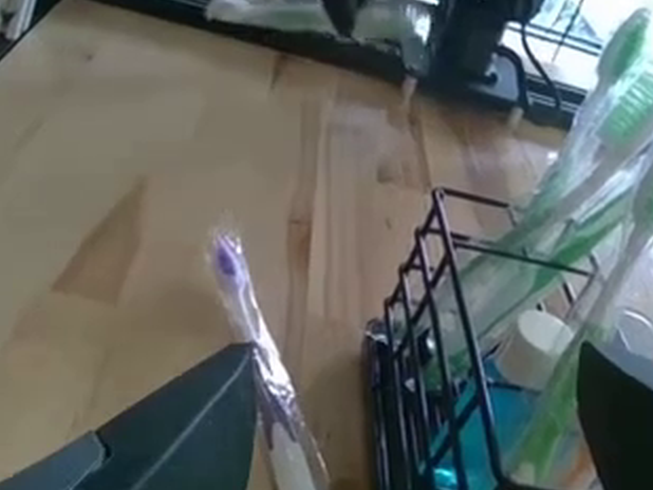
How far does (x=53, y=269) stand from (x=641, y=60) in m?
0.277

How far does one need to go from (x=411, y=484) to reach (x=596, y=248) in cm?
12.0

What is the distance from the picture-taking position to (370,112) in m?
0.567

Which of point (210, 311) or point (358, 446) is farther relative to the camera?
point (210, 311)

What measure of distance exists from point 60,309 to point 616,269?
0.245 m

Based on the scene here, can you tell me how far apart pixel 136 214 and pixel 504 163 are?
311mm

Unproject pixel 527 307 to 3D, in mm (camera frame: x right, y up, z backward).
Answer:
(83, -26, -276)

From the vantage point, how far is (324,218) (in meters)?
0.434

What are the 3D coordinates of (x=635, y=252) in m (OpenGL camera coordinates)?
(0.089, -0.002, -0.193)

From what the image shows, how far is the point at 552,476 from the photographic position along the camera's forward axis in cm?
20.6

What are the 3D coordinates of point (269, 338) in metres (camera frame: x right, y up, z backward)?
(-0.028, -0.047, -0.341)

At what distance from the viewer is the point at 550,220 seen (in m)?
0.262

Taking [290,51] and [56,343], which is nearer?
[56,343]

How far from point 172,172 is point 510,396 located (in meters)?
0.273

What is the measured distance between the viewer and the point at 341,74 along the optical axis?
1.989ft

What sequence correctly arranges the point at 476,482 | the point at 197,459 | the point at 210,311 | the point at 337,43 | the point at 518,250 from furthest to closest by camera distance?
the point at 337,43
the point at 210,311
the point at 518,250
the point at 476,482
the point at 197,459

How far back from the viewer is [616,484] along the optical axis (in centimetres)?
9.1

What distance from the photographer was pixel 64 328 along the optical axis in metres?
0.315

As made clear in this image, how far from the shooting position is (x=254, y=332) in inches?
13.30

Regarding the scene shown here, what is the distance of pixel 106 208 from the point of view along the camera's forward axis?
38.8 centimetres

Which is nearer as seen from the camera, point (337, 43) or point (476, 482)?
point (476, 482)

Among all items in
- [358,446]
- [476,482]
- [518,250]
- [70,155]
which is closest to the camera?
[476,482]

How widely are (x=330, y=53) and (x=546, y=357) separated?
447 millimetres
